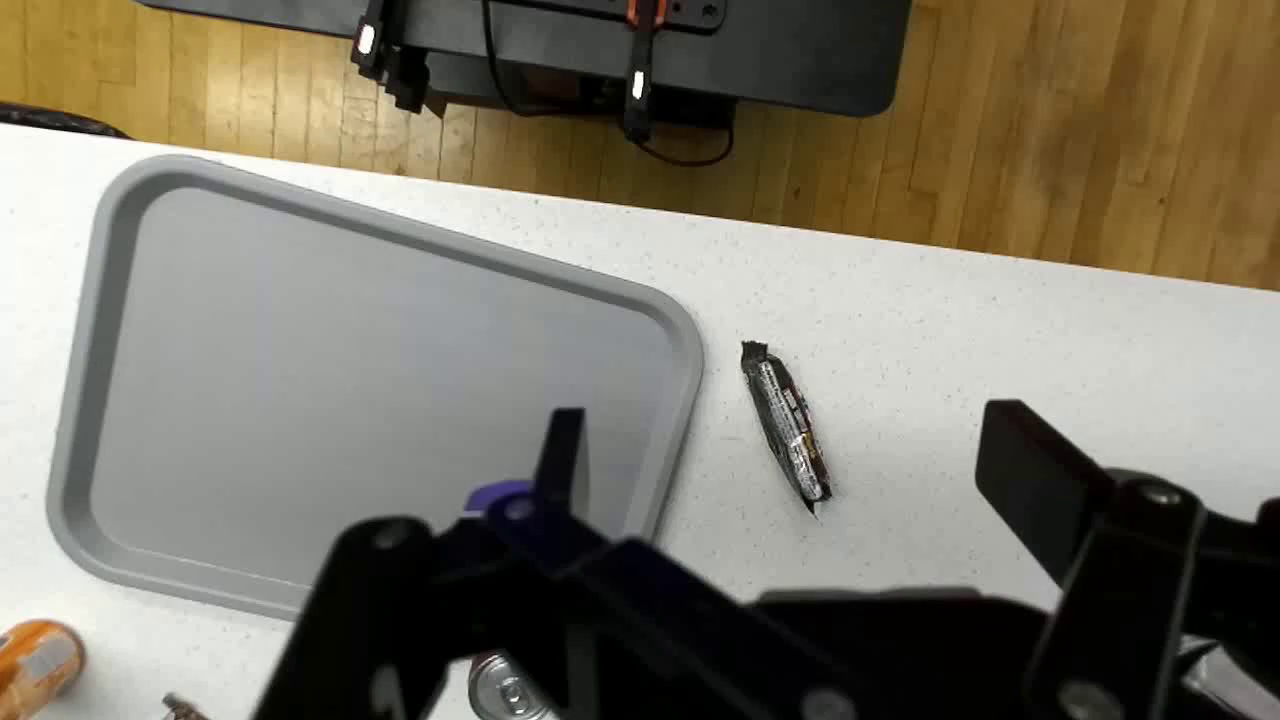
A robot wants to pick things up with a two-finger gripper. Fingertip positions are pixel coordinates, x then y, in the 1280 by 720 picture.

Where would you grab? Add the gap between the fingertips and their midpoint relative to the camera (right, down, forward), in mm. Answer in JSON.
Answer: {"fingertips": [[750, 438], [818, 413]], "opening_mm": 54, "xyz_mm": [102, 55, 543]}

